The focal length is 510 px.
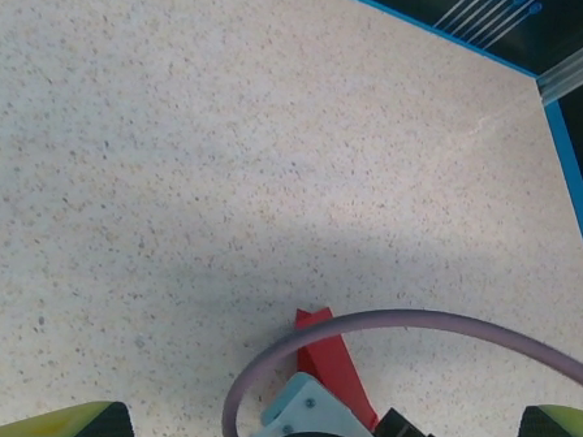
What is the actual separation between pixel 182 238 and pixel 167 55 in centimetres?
17.2

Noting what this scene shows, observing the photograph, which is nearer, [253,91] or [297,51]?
[253,91]

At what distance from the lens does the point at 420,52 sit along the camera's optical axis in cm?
67.9

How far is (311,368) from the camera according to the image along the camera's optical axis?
0.38m

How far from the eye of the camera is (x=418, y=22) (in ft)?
2.38

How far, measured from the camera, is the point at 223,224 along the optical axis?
42.5 centimetres

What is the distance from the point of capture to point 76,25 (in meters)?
0.42

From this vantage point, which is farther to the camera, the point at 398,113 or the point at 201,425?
the point at 398,113

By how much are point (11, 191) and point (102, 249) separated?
69 mm

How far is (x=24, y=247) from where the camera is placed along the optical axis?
341 mm

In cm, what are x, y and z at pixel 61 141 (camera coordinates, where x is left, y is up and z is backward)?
(16.8, 5.6, -38.2)

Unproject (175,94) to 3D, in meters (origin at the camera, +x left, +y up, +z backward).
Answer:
(0.100, 0.107, -0.448)

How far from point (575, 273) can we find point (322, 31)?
0.47 meters

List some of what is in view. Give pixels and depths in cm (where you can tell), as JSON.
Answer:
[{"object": "purple cable", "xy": [422, 319]}, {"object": "red paper", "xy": [331, 362], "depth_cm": 38.8}]

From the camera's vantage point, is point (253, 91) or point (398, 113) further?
point (398, 113)

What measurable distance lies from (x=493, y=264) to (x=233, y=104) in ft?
1.17

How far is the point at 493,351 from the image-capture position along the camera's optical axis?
0.54m

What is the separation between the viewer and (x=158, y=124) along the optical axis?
429 millimetres
